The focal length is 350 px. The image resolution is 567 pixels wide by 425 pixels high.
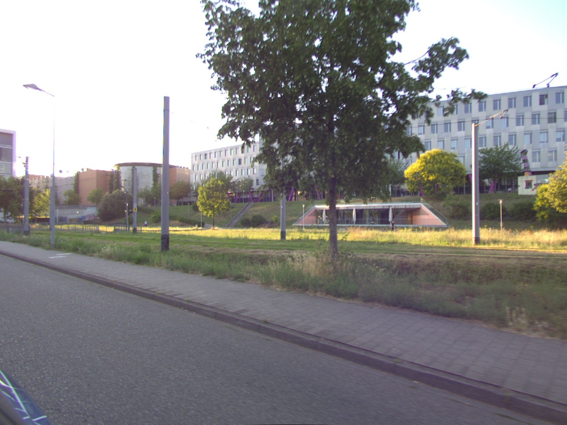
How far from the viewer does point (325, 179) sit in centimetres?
841

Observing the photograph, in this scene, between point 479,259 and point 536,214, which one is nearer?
point 479,259

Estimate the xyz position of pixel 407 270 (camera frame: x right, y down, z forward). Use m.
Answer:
(3.56, 1.61, 10.06)

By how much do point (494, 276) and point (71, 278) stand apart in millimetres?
11220

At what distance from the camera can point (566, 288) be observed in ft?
23.8

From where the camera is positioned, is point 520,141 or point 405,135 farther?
point 520,141

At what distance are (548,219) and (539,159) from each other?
3213 cm

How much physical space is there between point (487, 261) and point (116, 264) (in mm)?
11386

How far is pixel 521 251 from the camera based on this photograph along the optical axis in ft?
44.3

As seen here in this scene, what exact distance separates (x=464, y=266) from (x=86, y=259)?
12.8m

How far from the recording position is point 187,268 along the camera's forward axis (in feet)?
31.9

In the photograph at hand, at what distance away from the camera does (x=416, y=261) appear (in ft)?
33.7

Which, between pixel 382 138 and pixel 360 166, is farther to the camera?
pixel 360 166

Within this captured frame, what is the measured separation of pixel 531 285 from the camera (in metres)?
7.87

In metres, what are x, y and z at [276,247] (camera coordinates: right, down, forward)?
(-0.31, 1.53, 16.01)

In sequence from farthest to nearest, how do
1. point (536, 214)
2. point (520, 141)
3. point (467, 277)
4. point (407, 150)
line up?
point (520, 141)
point (536, 214)
point (467, 277)
point (407, 150)

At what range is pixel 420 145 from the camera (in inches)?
279

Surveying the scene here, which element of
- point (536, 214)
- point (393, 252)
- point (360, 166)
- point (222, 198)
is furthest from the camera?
point (222, 198)

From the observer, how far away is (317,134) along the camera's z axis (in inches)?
285

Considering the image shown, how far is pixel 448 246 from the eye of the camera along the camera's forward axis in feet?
54.2

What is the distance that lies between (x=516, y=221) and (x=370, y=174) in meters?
52.1

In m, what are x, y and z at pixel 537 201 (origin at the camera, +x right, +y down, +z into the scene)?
(39.19, -1.64, 53.72)

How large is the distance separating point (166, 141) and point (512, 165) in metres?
65.3
